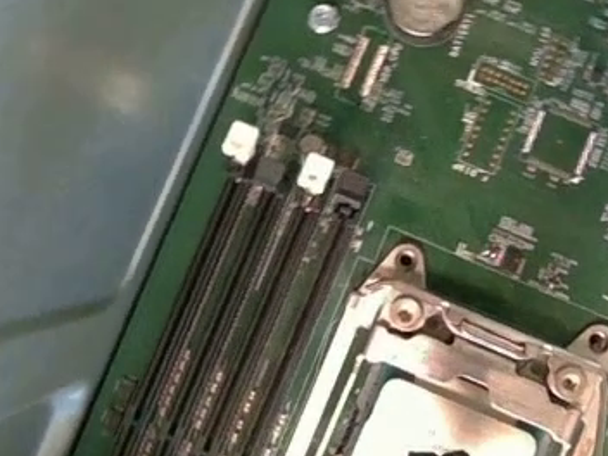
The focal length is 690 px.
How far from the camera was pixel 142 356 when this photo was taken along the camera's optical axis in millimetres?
194

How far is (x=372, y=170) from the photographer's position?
184mm

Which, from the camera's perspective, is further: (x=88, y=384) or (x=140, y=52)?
(x=88, y=384)

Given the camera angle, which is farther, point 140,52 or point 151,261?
point 151,261

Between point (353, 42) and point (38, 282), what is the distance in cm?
9.9

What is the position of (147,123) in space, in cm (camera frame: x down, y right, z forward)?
(-2.4, -3.5, 15.8)

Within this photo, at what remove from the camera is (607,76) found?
0.17m

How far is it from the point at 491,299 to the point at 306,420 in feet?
0.19

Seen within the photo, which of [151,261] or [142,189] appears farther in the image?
[151,261]

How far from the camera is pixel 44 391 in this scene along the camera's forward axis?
0.17 meters

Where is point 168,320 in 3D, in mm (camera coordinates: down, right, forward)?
(24, -35, 188)

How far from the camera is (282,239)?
0.18 m

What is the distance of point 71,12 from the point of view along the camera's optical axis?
0.369ft

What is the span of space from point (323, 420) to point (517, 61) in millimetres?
109

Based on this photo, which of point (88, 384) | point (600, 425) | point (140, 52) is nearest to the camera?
point (140, 52)

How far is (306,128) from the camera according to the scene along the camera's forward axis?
18.7cm

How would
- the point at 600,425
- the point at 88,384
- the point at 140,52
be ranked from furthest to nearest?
1. the point at 88,384
2. the point at 600,425
3. the point at 140,52

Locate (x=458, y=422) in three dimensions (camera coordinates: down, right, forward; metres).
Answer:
(0.050, 0.039, 0.172)

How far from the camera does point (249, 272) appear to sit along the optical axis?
0.604 ft

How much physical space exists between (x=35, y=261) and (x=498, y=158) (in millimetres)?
113

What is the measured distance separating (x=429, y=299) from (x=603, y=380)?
1.96 inches

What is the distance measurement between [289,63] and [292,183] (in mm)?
34

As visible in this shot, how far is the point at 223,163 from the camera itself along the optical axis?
0.620 feet
